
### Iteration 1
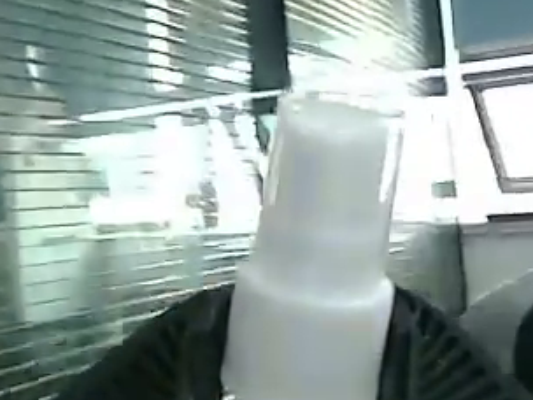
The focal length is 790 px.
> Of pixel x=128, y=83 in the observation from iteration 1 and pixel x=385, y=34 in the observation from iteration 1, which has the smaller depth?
Pixel x=128, y=83 in the observation from iteration 1 is closest.
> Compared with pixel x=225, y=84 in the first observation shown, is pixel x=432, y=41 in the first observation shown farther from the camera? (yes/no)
Yes

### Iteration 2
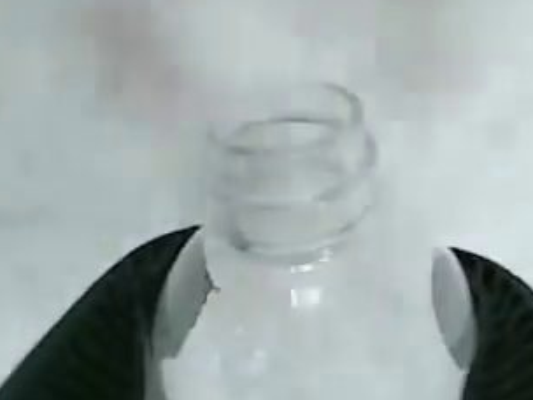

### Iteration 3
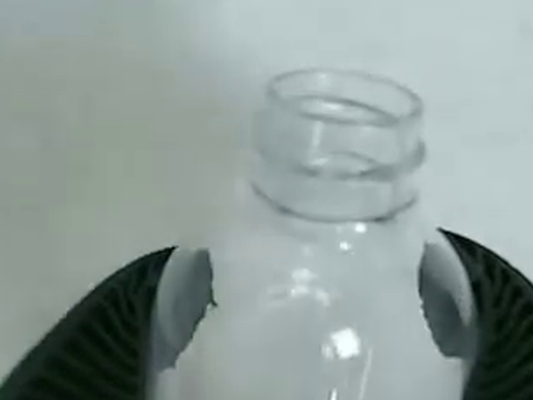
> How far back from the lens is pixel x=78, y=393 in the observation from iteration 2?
Close to 98 mm.
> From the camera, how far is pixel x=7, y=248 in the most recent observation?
Estimated at 155 mm.

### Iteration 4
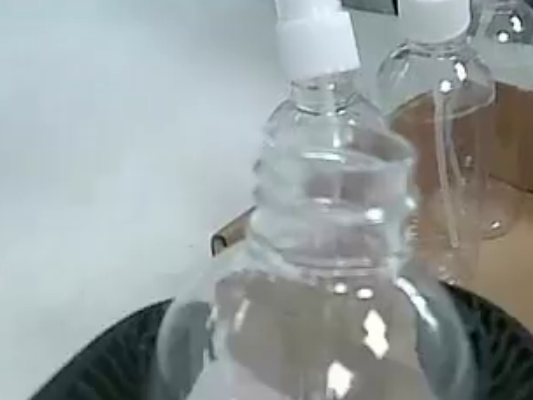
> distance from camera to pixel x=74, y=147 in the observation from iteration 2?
Maybe 152 mm.
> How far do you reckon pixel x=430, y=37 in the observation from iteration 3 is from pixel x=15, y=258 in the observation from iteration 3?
I get 90 mm.
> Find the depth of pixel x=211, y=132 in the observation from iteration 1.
I'd estimate 1065 mm.
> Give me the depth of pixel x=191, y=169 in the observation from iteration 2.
Around 153 mm.
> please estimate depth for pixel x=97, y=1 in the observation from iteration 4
About 563 mm from the camera.
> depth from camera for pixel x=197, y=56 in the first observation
Looks like 1056 mm.
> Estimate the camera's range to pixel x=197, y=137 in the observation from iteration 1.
Close to 1042 mm.
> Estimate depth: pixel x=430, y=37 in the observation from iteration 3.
147 mm or so.
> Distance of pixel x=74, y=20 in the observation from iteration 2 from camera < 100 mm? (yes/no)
No
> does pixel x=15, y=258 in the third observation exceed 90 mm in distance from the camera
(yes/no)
Yes
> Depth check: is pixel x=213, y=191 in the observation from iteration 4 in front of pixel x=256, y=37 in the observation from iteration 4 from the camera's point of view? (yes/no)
Yes
